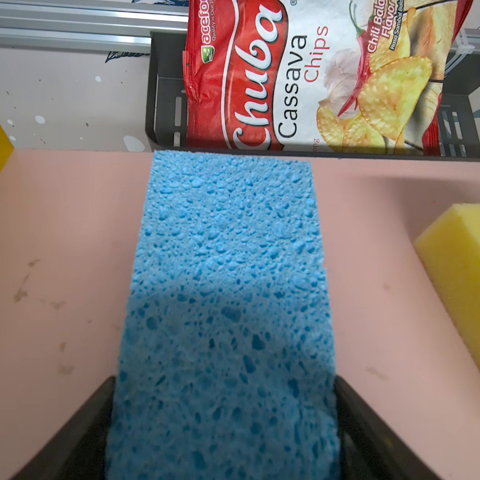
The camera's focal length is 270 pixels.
Where along the depth axis is the light blue sponge seen at (226, 270), counting from the camera?
[a] 4.8 centimetres [b] 19.6 centimetres [c] 9.7 centimetres
c
Say the move that gets the fingers lined up with the light blue sponge seen at (226, 270).
[a] right: 0.3 centimetres, down: 3.3 centimetres [b] right: 0.3 centimetres, up: 3.3 centimetres
b
